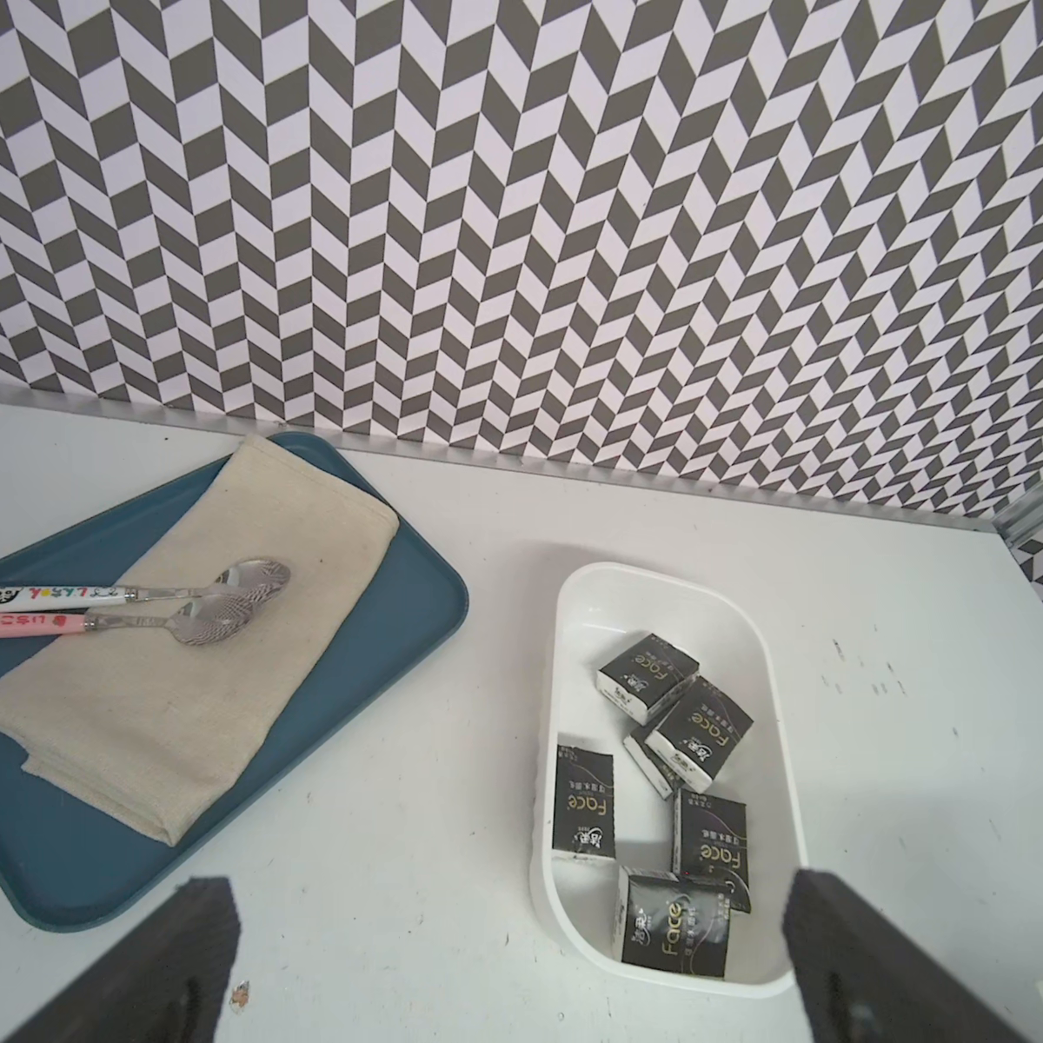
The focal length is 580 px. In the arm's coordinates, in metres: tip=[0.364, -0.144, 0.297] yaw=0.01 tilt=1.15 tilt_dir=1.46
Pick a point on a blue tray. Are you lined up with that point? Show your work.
Blue tray: pixel (70, 863)
Where the gripper would land if it went straight down: (329, 978)
Offset right in the picture ≈ -0.147 m
Offset up in the picture ≈ 0.046 m
Picture right, in the arm's axes = (cos(yaw), sin(yaw)) = (cos(0.01), sin(0.01)) = (1.000, 0.010)
Picture up, in the arm's axes = (-sin(yaw), cos(yaw)) = (-0.010, 1.000)
Move = offset right · picture right + offset up · picture up = -0.147 · (1.000, 0.010) + 0.046 · (-0.010, 1.000) = (-0.147, 0.045) m
Target = tip + move = (0.364, -0.144) + (-0.147, 0.045) = (0.217, -0.099) m
Length of the move = √((-0.147)² + 0.045²) = 0.154 m
Lined up (within 0.02 m)? 0.154 ≥ 0.02, so no
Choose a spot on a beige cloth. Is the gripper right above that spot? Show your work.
Beige cloth: pixel (140, 719)
Where the gripper would land if it went straight down: (329, 978)
Offset right in the picture ≈ -0.131 m
Offset up in the picture ≈ 0.119 m
Picture right, in the arm's axes = (cos(yaw), sin(yaw)) = (cos(0.01), sin(0.01)) = (1.000, 0.010)
Picture up, in the arm's axes = (-sin(yaw), cos(yaw)) = (-0.010, 1.000)
Move = offset right · picture right + offset up · picture up = -0.131 · (1.000, 0.010) + 0.119 · (-0.010, 1.000) = (-0.132, 0.118) m
Target = tip + move = (0.364, -0.144) + (-0.132, 0.118) = (0.232, -0.026) m
Length of the move = √((-0.132)² + 0.118²) = 0.177 m
Lined up (within 0.02 m)? 0.177 ≥ 0.02, so no
